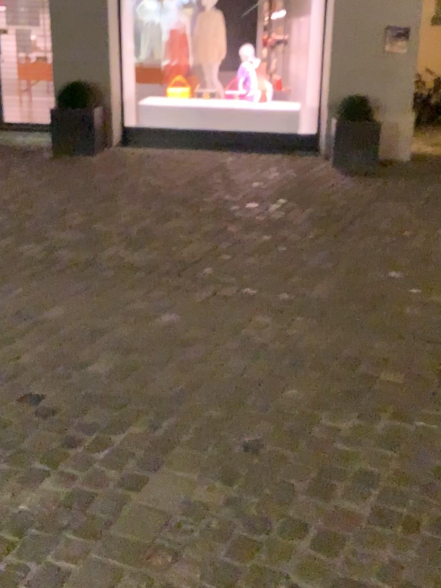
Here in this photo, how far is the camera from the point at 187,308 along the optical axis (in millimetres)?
3676

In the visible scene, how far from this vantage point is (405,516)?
2.08 m

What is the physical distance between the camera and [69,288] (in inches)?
154

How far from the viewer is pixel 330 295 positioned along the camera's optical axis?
3896 millimetres

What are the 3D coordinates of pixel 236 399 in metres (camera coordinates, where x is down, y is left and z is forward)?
(0.41, -0.06, 2.75)

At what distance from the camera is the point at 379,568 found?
189cm

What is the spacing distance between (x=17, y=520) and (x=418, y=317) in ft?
7.40

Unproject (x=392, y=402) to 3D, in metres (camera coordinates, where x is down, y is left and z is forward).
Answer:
(0.43, -0.68, 2.74)

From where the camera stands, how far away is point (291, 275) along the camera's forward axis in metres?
4.20

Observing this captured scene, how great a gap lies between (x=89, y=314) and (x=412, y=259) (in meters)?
2.13

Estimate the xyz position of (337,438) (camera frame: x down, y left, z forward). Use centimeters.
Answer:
(51, -41, 248)

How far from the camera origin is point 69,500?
7.11 ft

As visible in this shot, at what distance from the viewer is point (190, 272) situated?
4234 millimetres

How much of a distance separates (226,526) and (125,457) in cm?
47

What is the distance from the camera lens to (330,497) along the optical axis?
217 cm

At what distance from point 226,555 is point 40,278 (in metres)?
2.50
